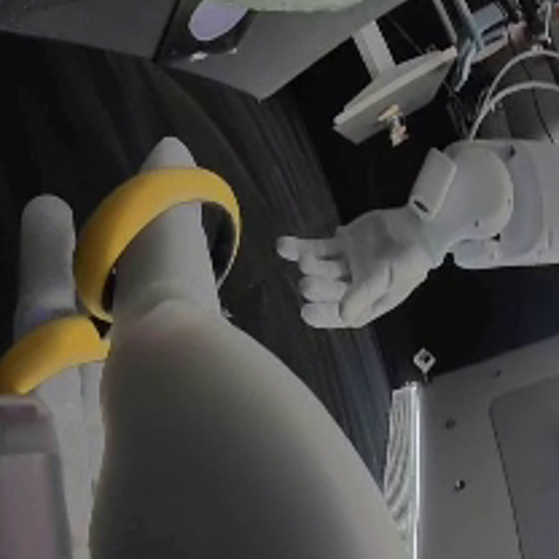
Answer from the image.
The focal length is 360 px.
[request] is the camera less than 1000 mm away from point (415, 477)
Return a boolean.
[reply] False
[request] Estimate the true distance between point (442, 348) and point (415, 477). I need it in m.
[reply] 0.982 m.
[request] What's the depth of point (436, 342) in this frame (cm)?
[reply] 281.8 cm.
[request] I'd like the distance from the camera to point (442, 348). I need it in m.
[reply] 2.818 m.
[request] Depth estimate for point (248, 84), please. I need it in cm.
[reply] 64.3 cm.
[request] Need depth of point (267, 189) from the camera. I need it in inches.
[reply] 60.8 in.
